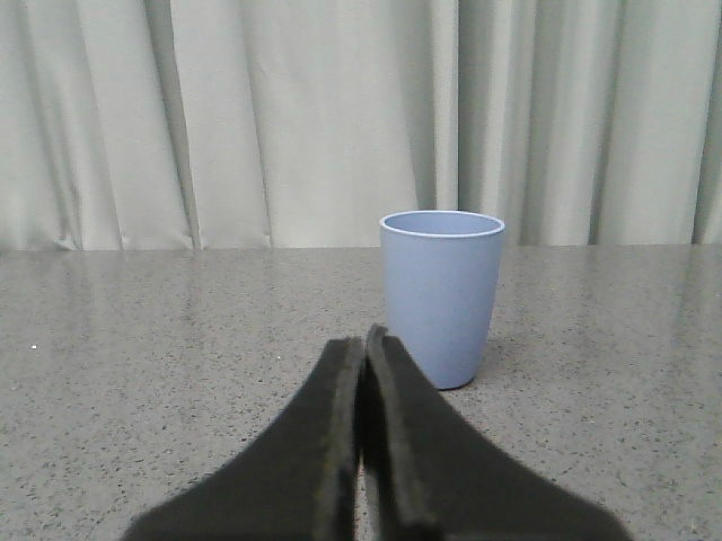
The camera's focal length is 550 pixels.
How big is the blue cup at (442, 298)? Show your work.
True size: about 12.1 cm
Edge pixels: (442, 211), (442, 388)
Apparent size = 388 - 211 = 177 px
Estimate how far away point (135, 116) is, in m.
0.639
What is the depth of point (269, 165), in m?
0.684
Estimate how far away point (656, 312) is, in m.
0.487
